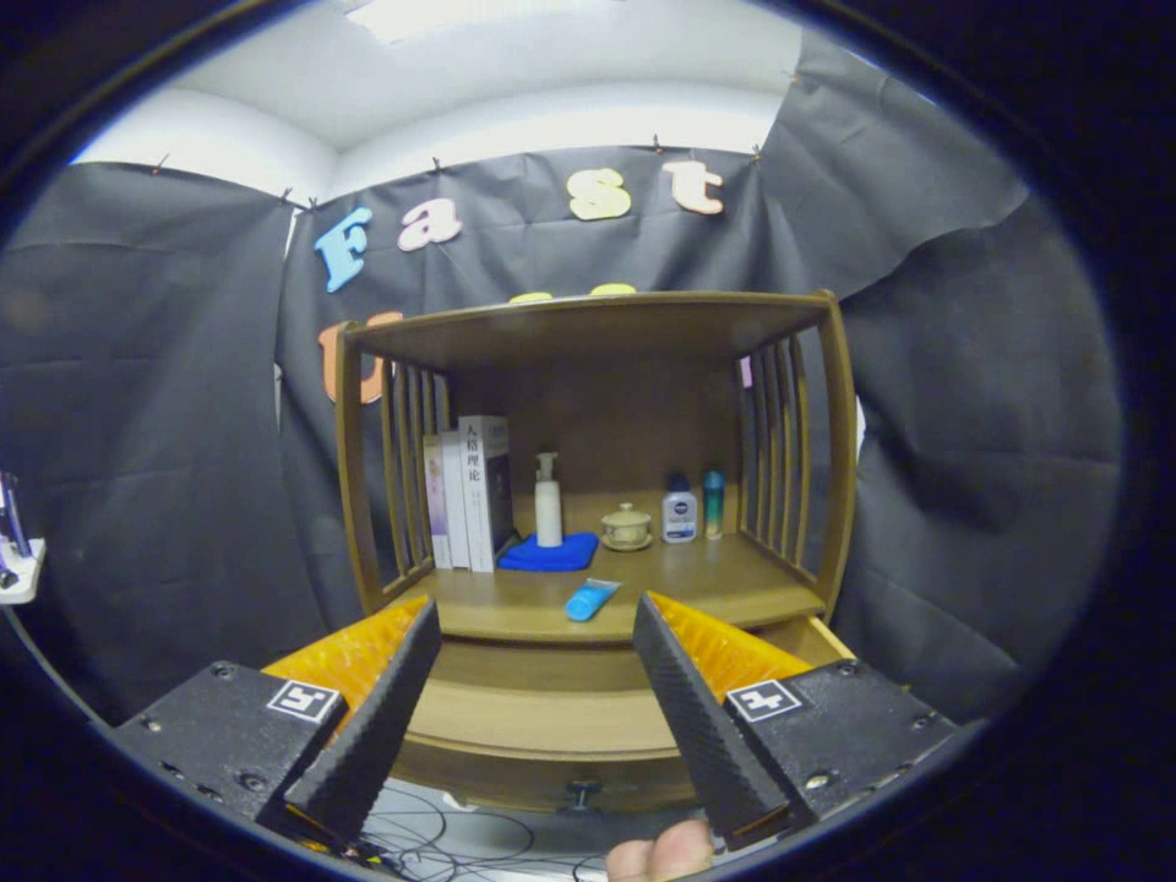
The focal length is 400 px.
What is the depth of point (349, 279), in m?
1.115
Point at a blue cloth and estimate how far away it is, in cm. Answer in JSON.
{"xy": [535, 559], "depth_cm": 58.9}
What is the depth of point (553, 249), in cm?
107.2
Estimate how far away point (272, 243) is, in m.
0.990
